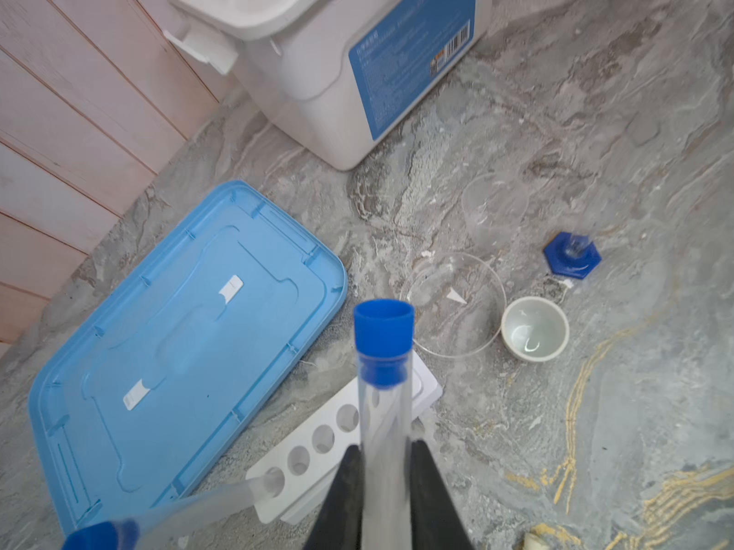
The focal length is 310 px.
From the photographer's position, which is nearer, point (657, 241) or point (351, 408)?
point (351, 408)

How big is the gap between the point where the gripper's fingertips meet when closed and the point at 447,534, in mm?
36

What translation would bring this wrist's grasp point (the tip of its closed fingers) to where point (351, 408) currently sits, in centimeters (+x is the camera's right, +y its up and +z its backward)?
(-1.6, -3.7, -12.9)

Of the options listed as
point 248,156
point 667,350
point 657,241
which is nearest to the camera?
point 667,350

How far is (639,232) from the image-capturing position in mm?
251

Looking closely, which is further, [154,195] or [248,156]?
[154,195]

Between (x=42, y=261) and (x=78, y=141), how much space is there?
0.510ft

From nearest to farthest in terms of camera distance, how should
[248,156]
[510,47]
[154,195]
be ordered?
[510,47]
[248,156]
[154,195]

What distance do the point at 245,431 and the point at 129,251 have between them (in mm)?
308

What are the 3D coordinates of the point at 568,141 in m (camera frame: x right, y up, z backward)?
(0.207, 0.127, -0.305)

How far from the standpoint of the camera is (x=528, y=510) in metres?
0.203

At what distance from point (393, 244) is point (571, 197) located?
17.4cm

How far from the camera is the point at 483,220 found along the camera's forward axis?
0.299m

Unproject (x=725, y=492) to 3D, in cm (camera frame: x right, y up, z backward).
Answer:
(22.6, -12.8, -17.6)

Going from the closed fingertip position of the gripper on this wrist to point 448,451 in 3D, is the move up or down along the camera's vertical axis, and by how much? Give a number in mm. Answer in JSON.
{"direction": "down", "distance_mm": 74}

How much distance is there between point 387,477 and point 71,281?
0.555 metres

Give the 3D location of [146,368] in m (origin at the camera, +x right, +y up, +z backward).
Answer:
(-0.236, -0.094, -0.345)

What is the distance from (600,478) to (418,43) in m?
0.391

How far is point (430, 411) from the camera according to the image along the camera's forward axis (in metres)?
0.247

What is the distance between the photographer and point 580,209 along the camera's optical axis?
27.4 cm

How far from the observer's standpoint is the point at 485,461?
22.2cm

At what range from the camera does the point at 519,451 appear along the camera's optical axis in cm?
21.8

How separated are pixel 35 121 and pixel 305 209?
0.323 meters

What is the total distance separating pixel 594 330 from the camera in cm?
23.3

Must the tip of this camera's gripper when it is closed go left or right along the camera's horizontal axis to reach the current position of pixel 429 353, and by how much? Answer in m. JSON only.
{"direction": "right", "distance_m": 0.050}

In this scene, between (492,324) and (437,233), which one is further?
(437,233)

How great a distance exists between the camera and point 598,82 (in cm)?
32.3
